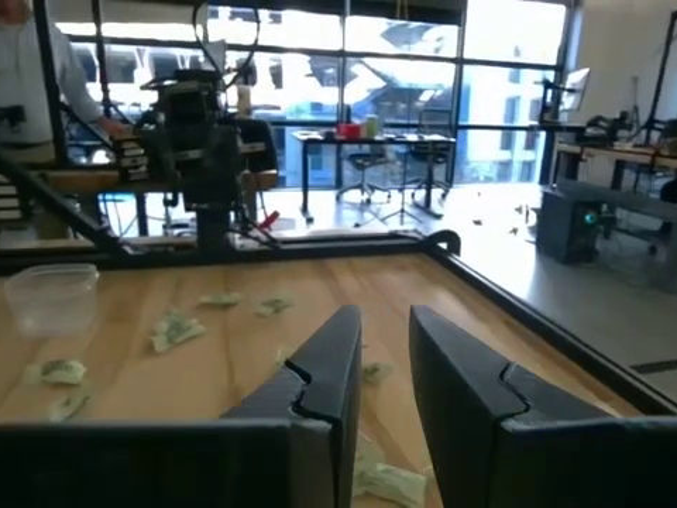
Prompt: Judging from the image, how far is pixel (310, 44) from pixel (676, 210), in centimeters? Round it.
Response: 327

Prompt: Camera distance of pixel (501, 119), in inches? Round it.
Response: 186

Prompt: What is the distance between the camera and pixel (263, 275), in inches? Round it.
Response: 28

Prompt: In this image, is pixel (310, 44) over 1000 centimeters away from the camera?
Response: no

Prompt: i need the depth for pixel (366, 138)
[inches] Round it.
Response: 169

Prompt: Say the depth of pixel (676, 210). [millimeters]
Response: 2994

